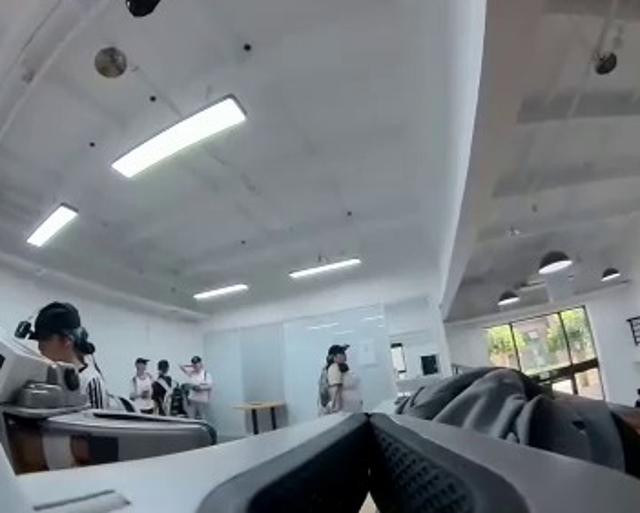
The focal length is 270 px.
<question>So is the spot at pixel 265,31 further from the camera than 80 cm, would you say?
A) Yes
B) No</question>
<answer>A</answer>
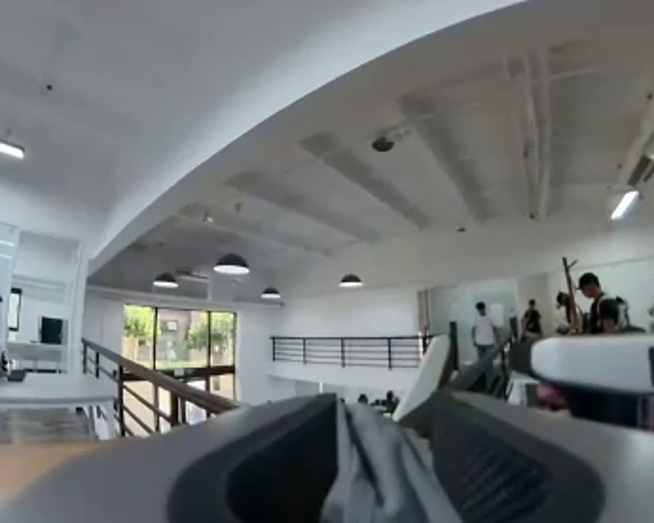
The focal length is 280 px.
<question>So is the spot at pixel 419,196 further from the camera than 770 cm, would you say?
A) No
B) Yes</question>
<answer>A</answer>
